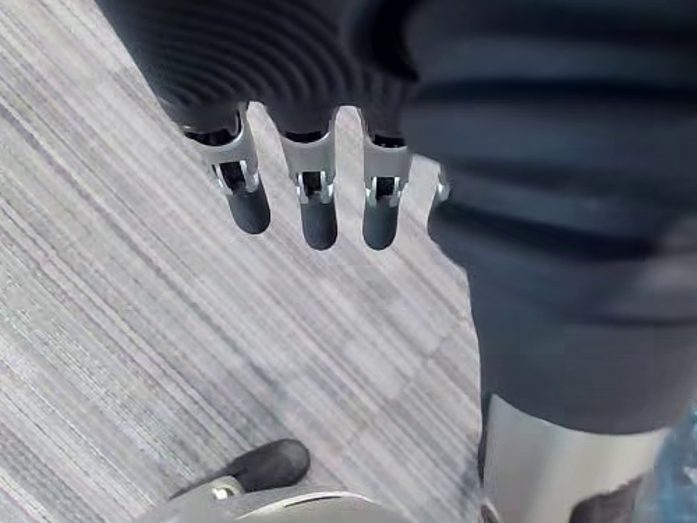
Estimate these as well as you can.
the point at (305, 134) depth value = 11.5 cm
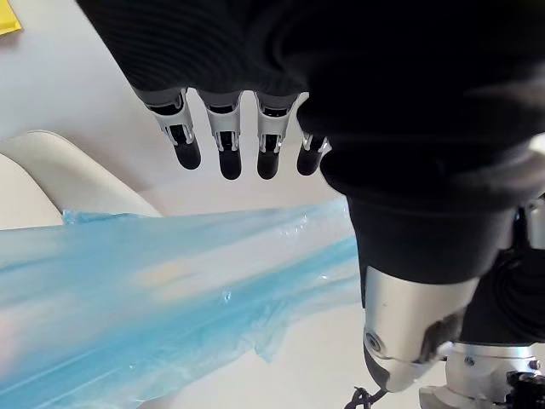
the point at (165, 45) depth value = 5.1 cm
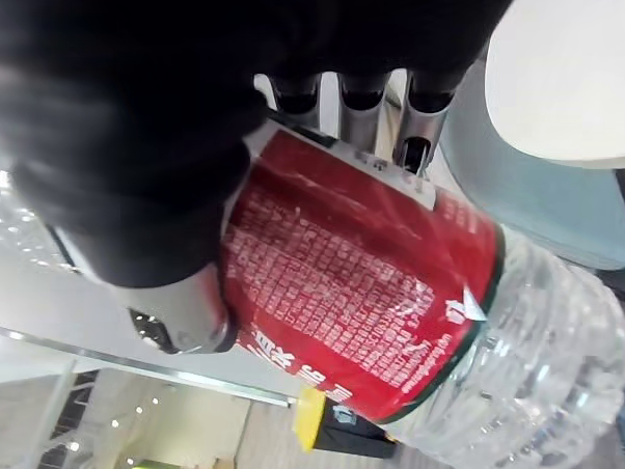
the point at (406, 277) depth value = 7.4 cm
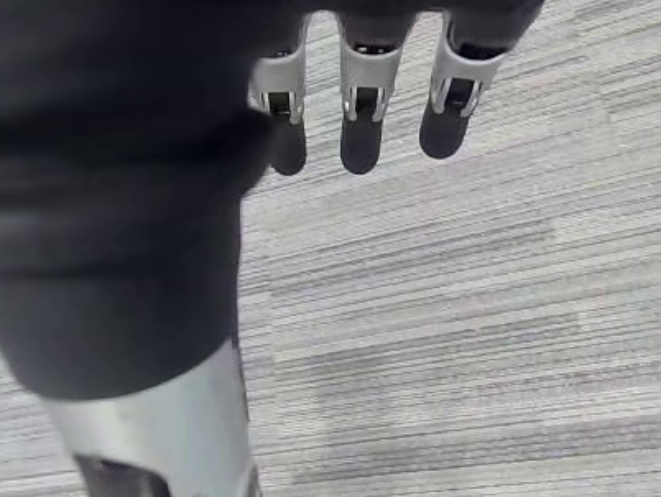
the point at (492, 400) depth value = 55.2 cm
